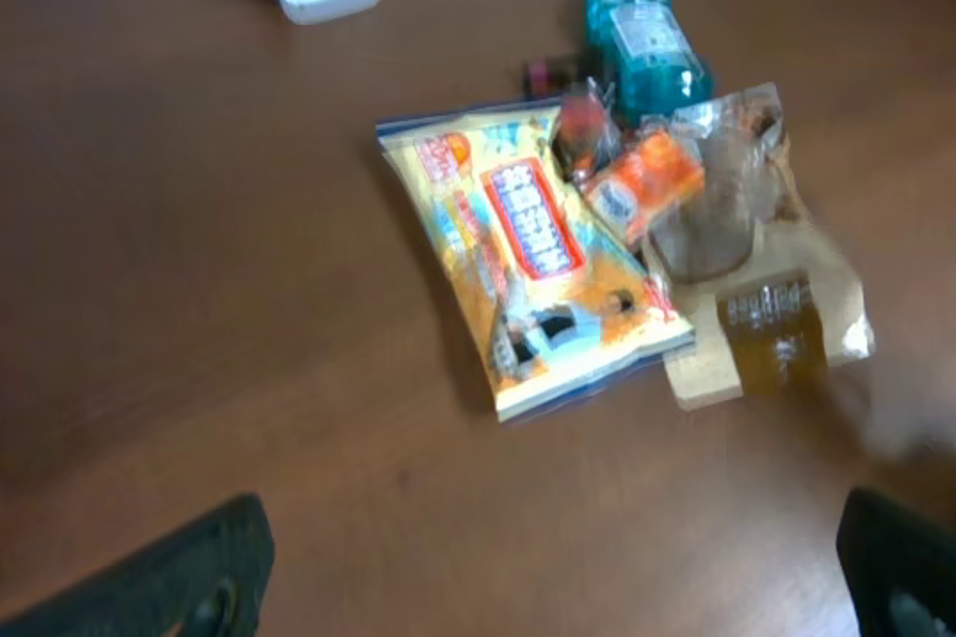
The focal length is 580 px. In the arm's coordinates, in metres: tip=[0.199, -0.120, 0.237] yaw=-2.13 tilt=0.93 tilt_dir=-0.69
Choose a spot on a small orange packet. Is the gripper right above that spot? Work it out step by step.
Small orange packet: at (654, 177)
Spot straight below the gripper: (473, 579)
Offset right in the picture ≈ 0.103 m
Offset up in the picture ≈ 0.256 m
Picture right, in the arm's axes = (cos(yaw), sin(yaw)) = (cos(-2.13), sin(-2.13)) = (-0.531, -0.848)
Picture up, in the arm's axes = (-sin(yaw), cos(yaw)) = (0.848, -0.531)
Move = offset right × picture right + offset up × picture up = 0.103 × (-0.531, -0.848) + 0.256 × (0.848, -0.531) = (0.162, -0.223) m
New position = tip + move = (0.199, -0.120) + (0.162, -0.223) = (0.361, -0.343) m
Length of the move = √(0.162² + (-0.223)²) = 0.276 m
Lined up (within 0.02 m)? 0.276 ≥ 0.02, so no
